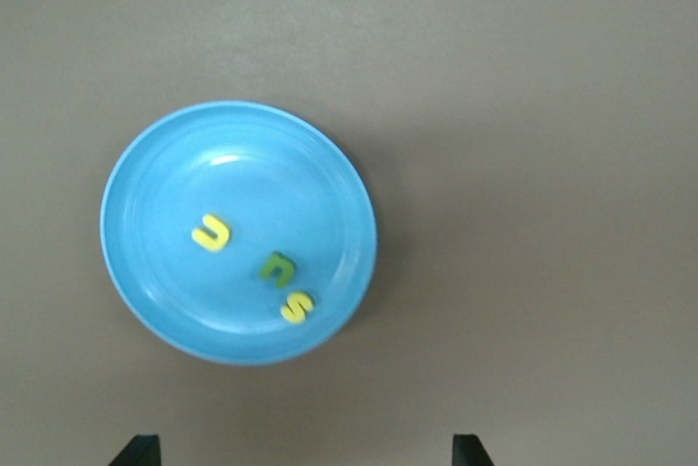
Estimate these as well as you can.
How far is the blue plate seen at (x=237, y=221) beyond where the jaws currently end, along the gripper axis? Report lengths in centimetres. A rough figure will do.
Estimated 21 centimetres.
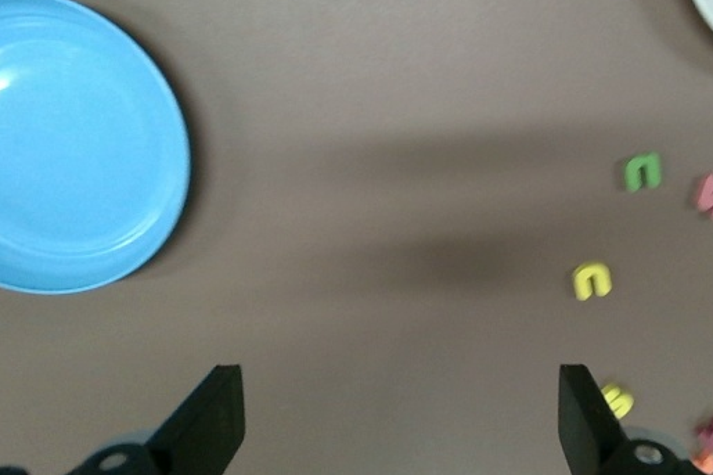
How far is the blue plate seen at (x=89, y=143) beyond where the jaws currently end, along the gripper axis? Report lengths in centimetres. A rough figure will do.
Estimated 20 centimetres.
